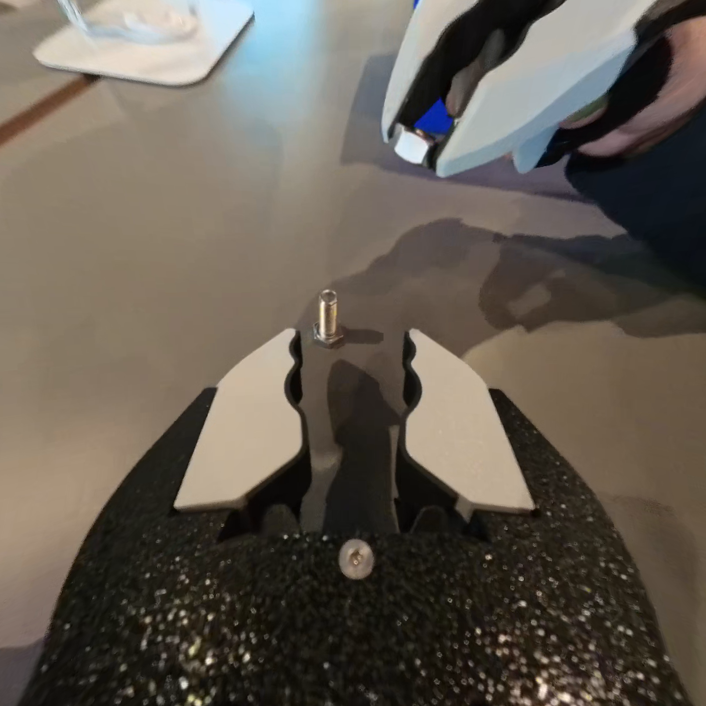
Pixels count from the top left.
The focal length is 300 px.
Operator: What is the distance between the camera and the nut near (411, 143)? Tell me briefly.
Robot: From the lens, the nut near (411, 143) is about 0.095 m away.
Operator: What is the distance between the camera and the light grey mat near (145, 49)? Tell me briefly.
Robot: From the lens, the light grey mat near (145, 49) is about 0.312 m away.
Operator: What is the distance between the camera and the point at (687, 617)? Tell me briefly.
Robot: From the lens, the point at (687, 617) is about 0.130 m away.
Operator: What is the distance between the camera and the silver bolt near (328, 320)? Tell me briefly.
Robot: From the lens, the silver bolt near (328, 320) is about 0.159 m away.
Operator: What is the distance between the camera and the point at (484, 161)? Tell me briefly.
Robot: From the lens, the point at (484, 161) is about 0.098 m away.
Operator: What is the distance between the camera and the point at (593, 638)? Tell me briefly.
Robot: From the lens, the point at (593, 638) is about 0.042 m away.
